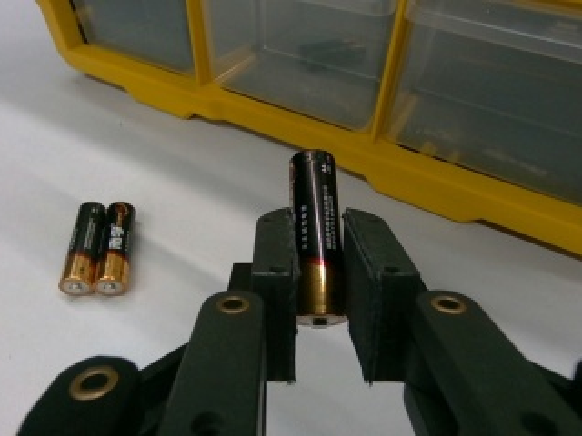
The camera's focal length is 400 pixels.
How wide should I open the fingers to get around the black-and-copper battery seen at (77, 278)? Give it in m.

About 0.013 meters

